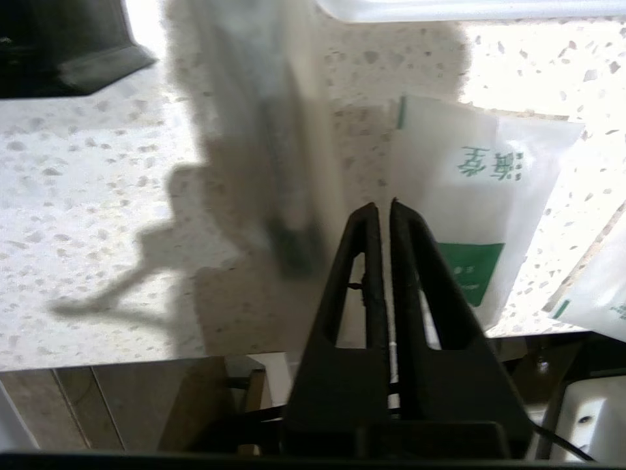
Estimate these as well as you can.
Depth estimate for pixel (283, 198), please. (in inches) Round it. 6 inches
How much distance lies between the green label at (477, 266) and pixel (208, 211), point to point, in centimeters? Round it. 10 centimeters
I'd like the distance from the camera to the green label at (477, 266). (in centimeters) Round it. 15 centimeters
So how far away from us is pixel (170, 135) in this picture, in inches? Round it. 6 inches
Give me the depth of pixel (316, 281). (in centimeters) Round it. 17 centimeters
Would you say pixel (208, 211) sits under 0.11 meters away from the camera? no
